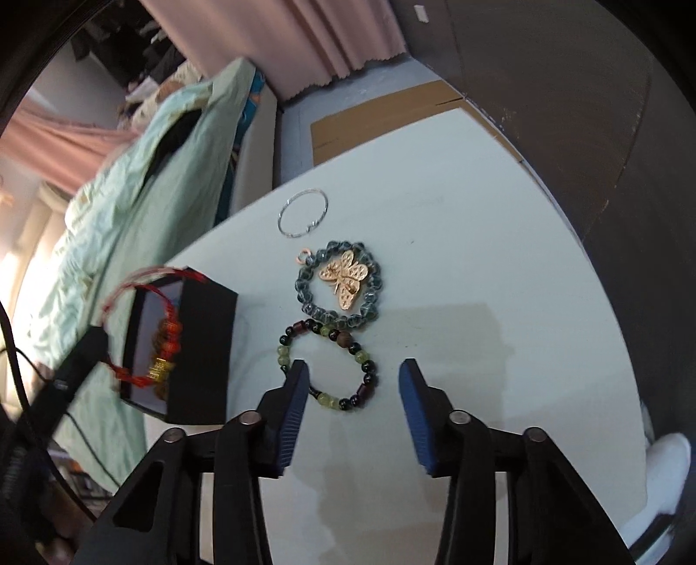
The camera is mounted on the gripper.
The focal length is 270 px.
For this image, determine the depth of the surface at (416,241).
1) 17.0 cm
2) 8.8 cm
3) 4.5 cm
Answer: 1
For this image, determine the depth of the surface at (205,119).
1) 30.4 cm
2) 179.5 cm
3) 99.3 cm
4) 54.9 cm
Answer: 4
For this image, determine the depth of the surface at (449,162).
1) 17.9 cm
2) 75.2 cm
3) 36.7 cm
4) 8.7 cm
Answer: 1
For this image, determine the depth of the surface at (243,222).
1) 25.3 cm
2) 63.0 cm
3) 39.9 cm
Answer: 1
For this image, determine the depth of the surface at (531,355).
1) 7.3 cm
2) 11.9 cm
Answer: 2
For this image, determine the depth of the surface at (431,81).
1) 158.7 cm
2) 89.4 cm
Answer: 2
